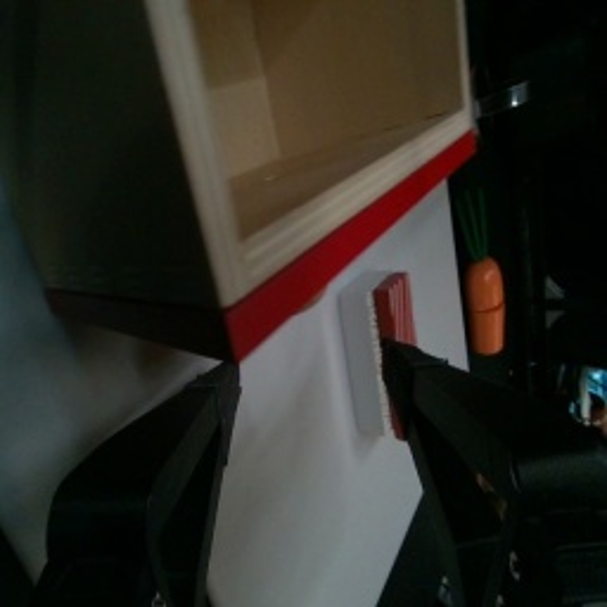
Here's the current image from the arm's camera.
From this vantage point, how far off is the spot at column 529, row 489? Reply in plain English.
In camera coordinates, the spot at column 529, row 489 has a depth of 7.1 cm.
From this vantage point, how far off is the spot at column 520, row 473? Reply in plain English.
In camera coordinates, the spot at column 520, row 473 has a depth of 7.2 cm.
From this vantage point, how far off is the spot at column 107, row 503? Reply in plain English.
In camera coordinates, the spot at column 107, row 503 has a depth of 7.0 cm.
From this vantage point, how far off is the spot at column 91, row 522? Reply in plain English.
In camera coordinates, the spot at column 91, row 522 has a depth of 6.9 cm.
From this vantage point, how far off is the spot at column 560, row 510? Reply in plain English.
In camera coordinates, the spot at column 560, row 510 has a depth of 7.2 cm.
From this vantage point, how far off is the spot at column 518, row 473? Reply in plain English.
In camera coordinates, the spot at column 518, row 473 has a depth of 7.2 cm.
